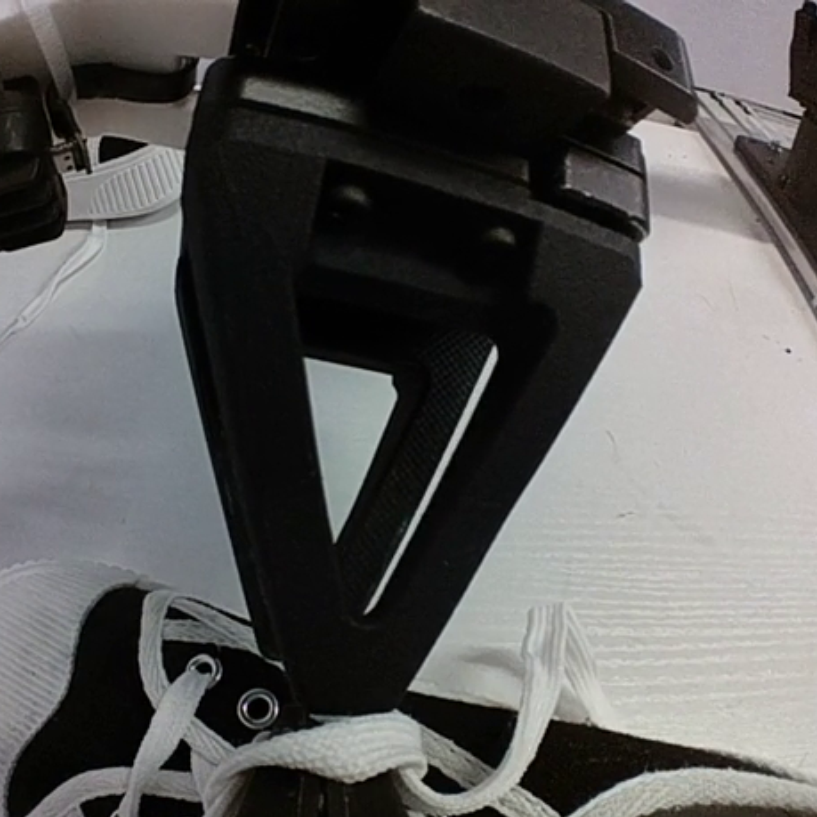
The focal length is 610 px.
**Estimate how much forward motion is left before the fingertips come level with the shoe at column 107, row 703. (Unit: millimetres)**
20

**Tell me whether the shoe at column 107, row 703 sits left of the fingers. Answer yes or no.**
yes

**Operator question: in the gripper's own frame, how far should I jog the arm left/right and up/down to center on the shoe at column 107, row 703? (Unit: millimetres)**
left: 51, down: 26

